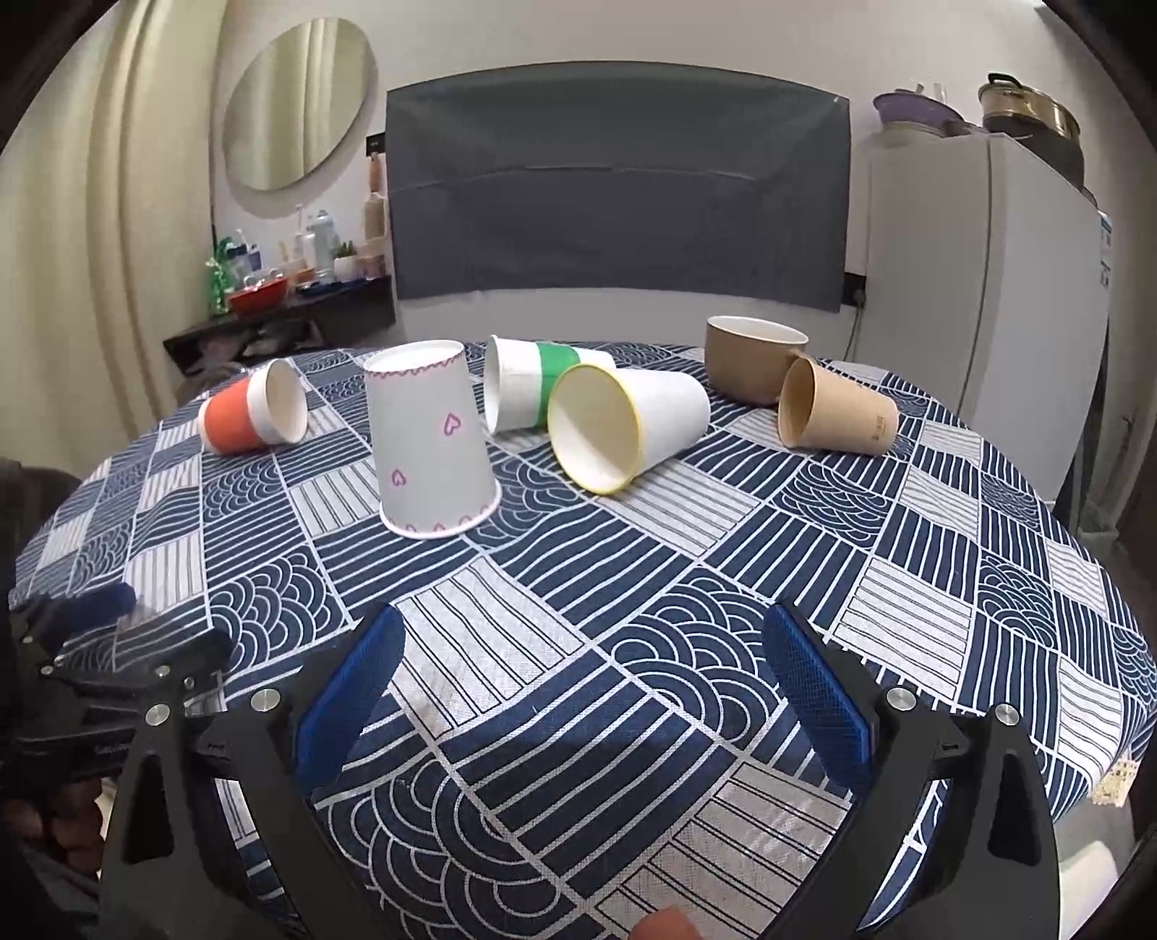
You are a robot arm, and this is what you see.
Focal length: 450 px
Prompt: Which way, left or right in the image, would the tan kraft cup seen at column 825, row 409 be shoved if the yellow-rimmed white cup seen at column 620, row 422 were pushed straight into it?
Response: right

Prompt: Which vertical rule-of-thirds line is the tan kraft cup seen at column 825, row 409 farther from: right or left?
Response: left

